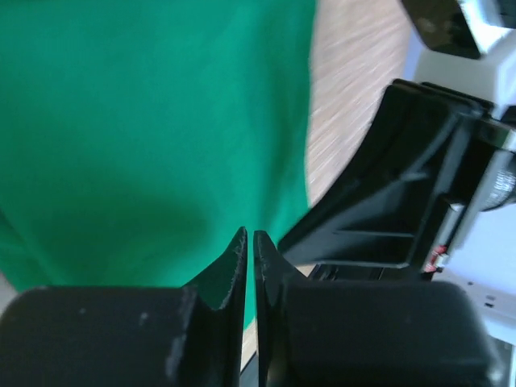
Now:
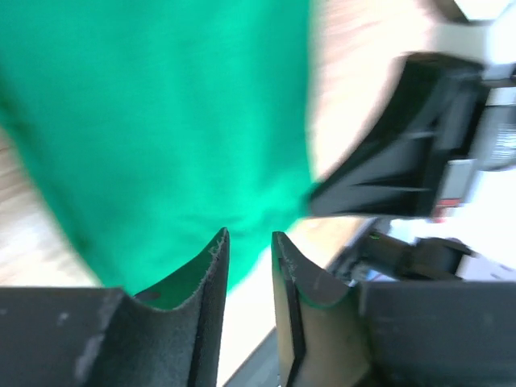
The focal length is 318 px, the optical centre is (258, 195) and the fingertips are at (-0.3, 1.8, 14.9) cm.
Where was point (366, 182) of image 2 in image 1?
[349, 227]
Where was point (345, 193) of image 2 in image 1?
[325, 240]
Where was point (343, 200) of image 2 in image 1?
[322, 247]
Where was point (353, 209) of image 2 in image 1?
[334, 256]
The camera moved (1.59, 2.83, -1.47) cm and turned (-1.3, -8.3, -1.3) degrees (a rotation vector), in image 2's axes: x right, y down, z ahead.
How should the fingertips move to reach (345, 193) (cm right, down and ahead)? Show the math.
Same point in image 1: (325, 240)
Lens distortion: small
Without the rotation = (325, 240) rotated by (1.3, 8.3, 1.3) degrees = (374, 236)
Shift in y = 236 - 193 = 43 px
Pixels from centre = 236 - 195 = 41 px
Depth = (focal length × move down - pixels from centre × move ahead) / shift = (318 × 2.83 - 41 × (-1.47)) / 43 = (899.94 - (-60.27)) / 43 = 960.21 / 43 = 22.3 cm
Right of the camera = (x - centre x) × depth / focal length = (345 - 258) × 22.3 / 318 = 6.1 cm
Down from the camera = (y - centre y) × depth / focal length = (193 - 195) × 22.3 / 318 = -0.1 cm
From the fingertips = (right, down, depth) - fingertips = (6.1, -0.1, 22.3) - (-0.3, 1.8, 14.9) = (6.4, -1.9, 7.4) cm
Would the fingertips close on that exact spot? no
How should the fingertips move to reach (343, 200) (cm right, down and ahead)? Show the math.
Same point in image 1: (322, 247)
Lens distortion: small
Without the rotation = (322, 247) rotated by (1.3, 8.3, 1.3) degrees = (370, 244)
Shift in y = 244 - 200 = 44 px
Pixels from centre = 244 - 195 = 49 px
Depth = (focal length × move down - pixels from centre × move ahead) / shift = (318 × 2.83 - 49 × (-1.47)) / 44 = (899.94 - (-72.03)) / 44 = 971.97 / 44 = 22.1 cm
Right of the camera = (x - centre x) × depth / focal length = (343 - 258) × 22.1 / 318 = 5.9 cm
Down from the camera = (y - centre y) × depth / focal length = (200 - 195) × 22.1 / 318 = 0.3 cm
From the fingertips = (right, down, depth) - fingertips = (5.9, 0.3, 22.1) - (-0.3, 1.8, 14.9) = (6.2, -1.5, 7.2) cm
Would the fingertips close on that exact spot? no
